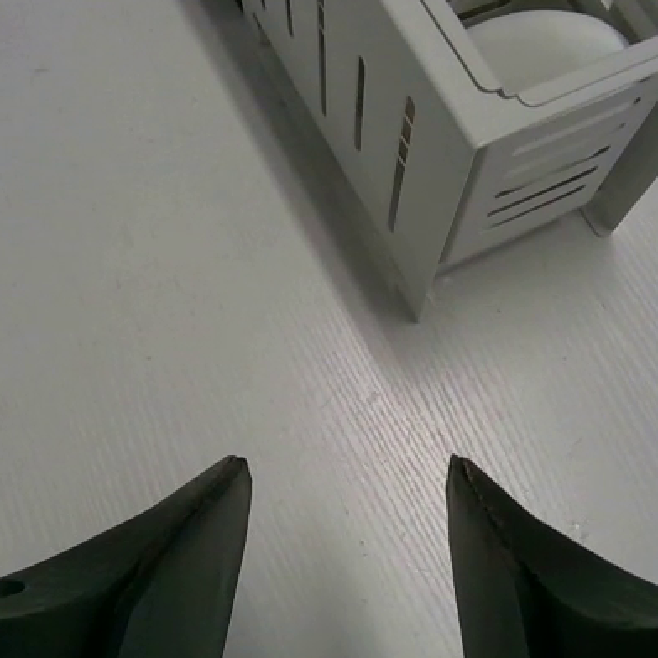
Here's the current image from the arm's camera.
how far is the hand from the white organizer box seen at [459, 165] at the finger tips
(in cm) Round it.
Answer: 10
